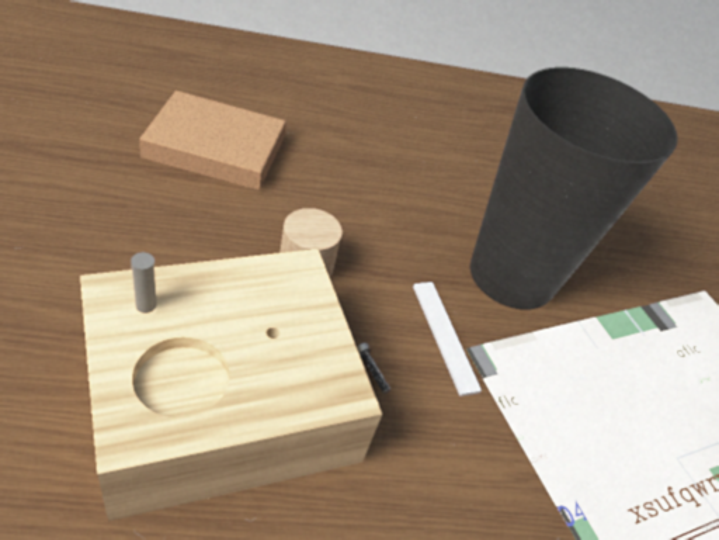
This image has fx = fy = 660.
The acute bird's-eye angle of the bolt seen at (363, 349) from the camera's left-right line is 62 degrees.
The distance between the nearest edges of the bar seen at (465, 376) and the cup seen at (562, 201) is 32 millimeters.
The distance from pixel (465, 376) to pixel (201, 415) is 168 millimeters.
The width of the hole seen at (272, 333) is 7 millimeters.
